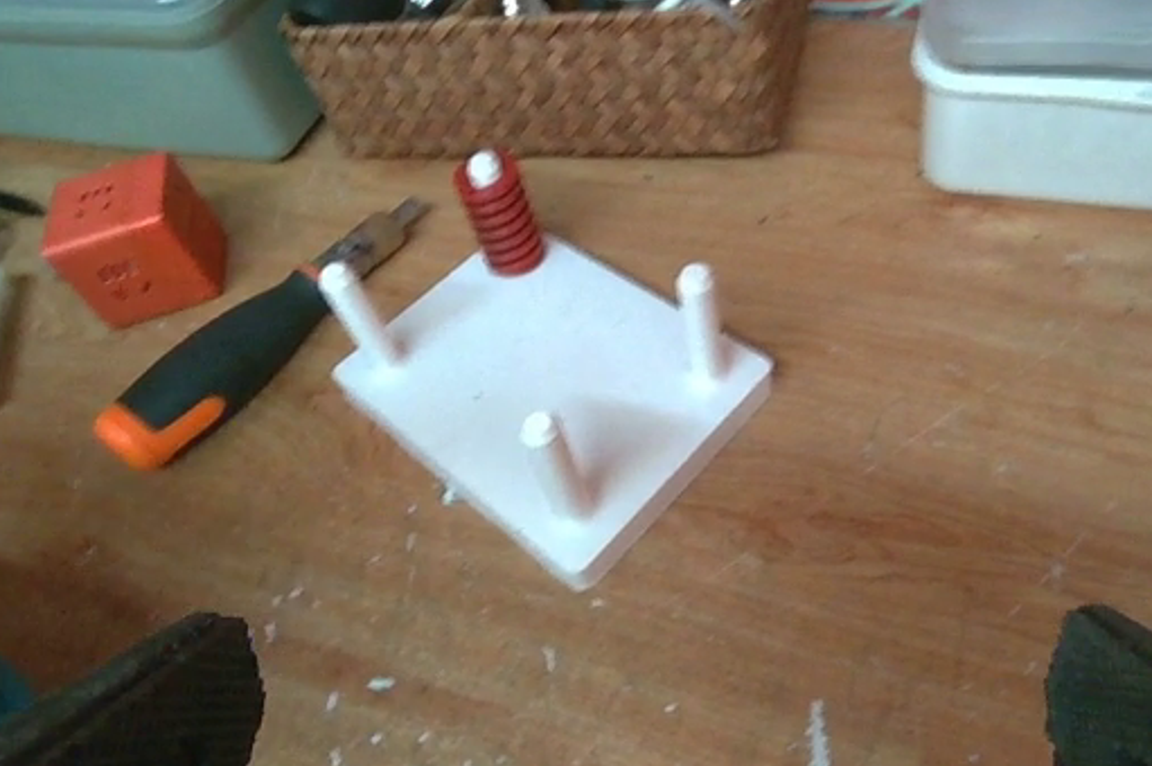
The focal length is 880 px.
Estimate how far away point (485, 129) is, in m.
0.471
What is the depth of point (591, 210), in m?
0.460
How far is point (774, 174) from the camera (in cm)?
45.7
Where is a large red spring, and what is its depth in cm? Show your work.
Position in the image: (488, 179)
Endpoints: (480, 154), (521, 274)
Apparent size = √((521 - 480)² + (274 - 154)²) = 127 px
Real size ≈ 6.0 cm
Distance = focal length × real size / apparent size = 880 × 6.0 / 127 = 41.6 cm
